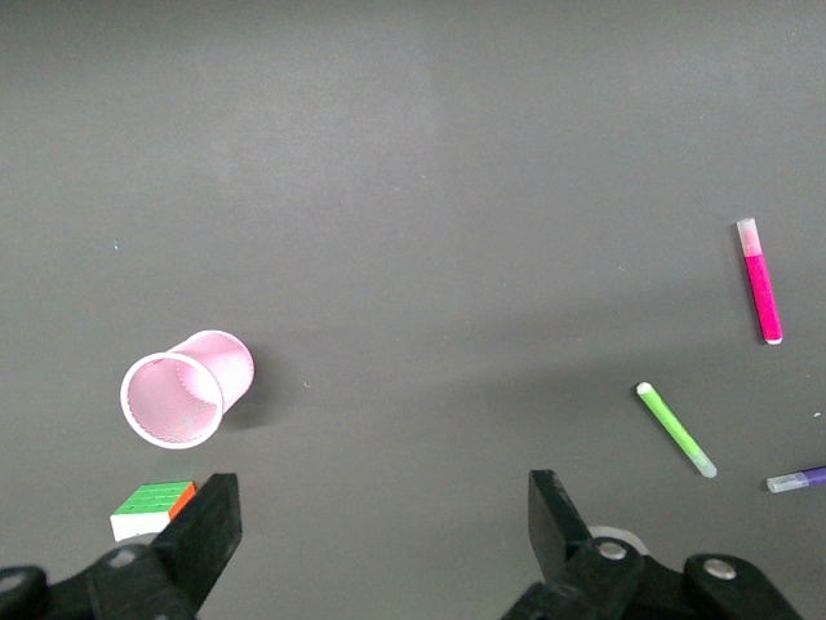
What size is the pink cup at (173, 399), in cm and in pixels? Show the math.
Real size ≈ 12.5 cm
Edges: (128, 420), (252, 363)
Apparent size = √((252 - 128)² + (420 - 363)²) = 136 px
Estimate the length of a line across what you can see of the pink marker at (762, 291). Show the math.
Real size ≈ 13.1 cm
Edges: (746, 220), (775, 344)
Apparent size = √((775 - 746)² + (344 - 220)²) = 127 px
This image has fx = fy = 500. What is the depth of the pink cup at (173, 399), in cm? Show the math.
Distance = focal length × real size / apparent size = 500 × 12.5 / 136 = 46.0 cm
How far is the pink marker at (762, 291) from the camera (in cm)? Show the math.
Distance = focal length × real size / apparent size = 500 × 13.1 / 127 = 51.6 cm
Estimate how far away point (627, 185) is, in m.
0.483
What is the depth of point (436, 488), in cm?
55.5
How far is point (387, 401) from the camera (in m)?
0.535
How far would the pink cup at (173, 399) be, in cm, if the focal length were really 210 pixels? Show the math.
Distance = focal length × real size / apparent size = 210 × 12.5 / 136 = 19.3 cm
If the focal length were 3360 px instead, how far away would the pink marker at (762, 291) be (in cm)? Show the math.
Distance = focal length × real size / apparent size = 3360 × 13.1 / 127 = 346.6 cm
